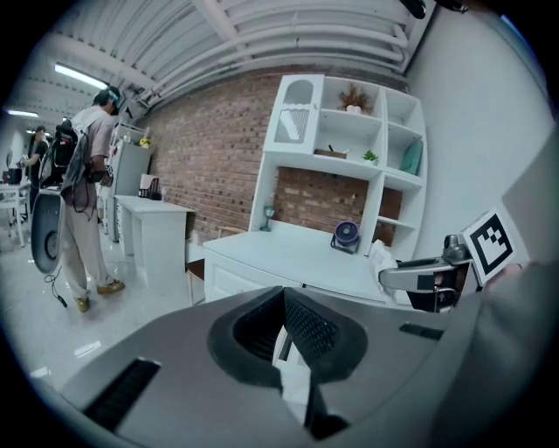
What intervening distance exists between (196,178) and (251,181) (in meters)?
0.69

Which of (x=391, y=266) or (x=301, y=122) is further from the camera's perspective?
(x=301, y=122)

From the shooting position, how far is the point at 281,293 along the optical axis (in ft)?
0.32

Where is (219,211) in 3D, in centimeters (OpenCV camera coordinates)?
(-59.9, -11.0, 120.6)

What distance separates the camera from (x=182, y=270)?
48.53 inches

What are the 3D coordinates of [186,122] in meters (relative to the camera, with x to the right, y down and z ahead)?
(-1.257, -1.331, 1.265)

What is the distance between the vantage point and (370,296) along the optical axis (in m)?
0.32

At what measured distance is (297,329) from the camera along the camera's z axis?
7.9 cm

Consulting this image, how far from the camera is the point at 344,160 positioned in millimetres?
634

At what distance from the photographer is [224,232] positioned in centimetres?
111.4

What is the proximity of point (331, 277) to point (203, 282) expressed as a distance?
4.687 ft

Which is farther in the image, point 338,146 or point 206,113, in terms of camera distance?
point 206,113

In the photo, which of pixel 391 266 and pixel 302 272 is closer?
pixel 391 266

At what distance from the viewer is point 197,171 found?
124.8 cm

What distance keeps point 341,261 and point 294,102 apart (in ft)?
3.17

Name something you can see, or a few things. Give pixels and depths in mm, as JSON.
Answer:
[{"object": "wad", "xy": [381, 259], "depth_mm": 171}]

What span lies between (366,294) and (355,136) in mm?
1013

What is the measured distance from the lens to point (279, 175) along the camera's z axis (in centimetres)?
103.5
